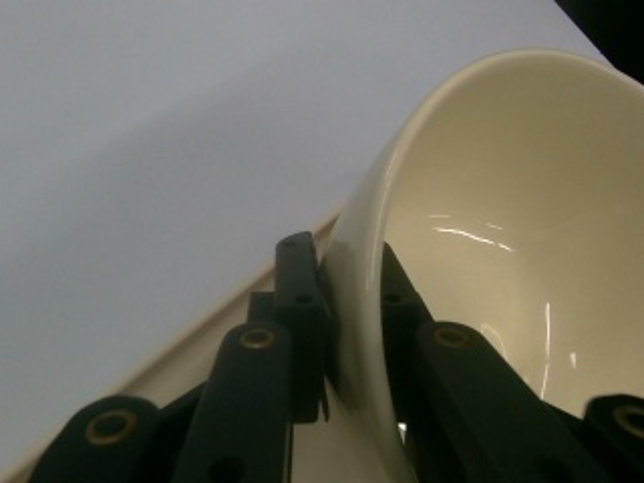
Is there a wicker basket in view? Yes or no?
no
Next: depth of the spot at x=576, y=89 minus depth of the spot at x=486, y=349.
3.3cm
If I'm looking through this camera, how far away is the spot at x=540, y=111?
10.6cm
